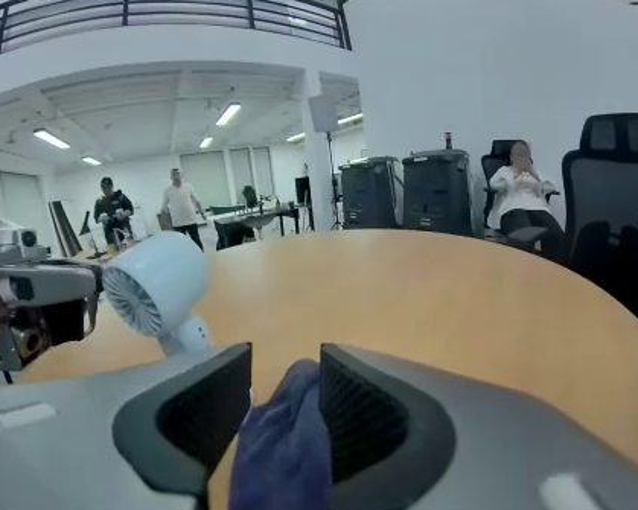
camera range to the point at 477,102 (meters) = 1.68
the point at 414,110 camera depth (meters) = 2.16
the point at 207,55 camera distance (meters) = 1.54
